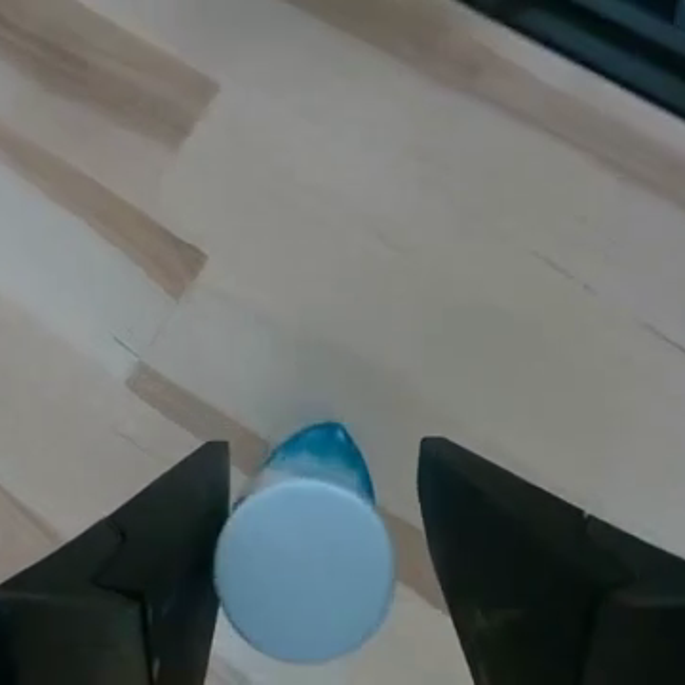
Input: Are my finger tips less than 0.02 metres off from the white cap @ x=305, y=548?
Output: Nope.
